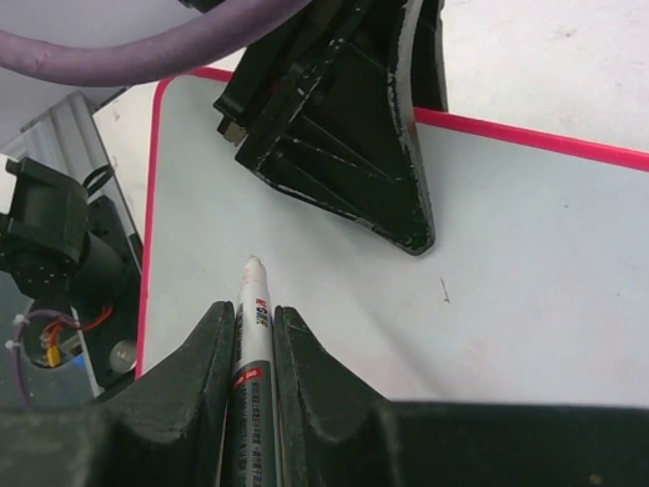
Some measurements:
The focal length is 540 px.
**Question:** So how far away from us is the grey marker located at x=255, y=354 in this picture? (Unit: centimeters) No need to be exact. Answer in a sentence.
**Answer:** The z-distance from the camera to the grey marker located at x=255, y=354 is 11 cm.

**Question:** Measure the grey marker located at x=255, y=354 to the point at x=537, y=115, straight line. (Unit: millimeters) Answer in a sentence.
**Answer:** The actual distance between the grey marker located at x=255, y=354 and the point at x=537, y=115 is close to 406 mm.

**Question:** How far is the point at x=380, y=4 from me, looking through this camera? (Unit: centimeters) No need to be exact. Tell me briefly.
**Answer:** The point at x=380, y=4 sits 16 cm from the camera.

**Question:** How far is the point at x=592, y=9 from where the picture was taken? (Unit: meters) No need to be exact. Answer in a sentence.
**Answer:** The camera is separated from the point at x=592, y=9 by 0.49 m.

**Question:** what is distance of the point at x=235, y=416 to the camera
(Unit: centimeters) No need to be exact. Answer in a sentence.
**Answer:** Seen from the camera, the point at x=235, y=416 lies at a depth of 10 cm.

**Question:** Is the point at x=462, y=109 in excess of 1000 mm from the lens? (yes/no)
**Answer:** No

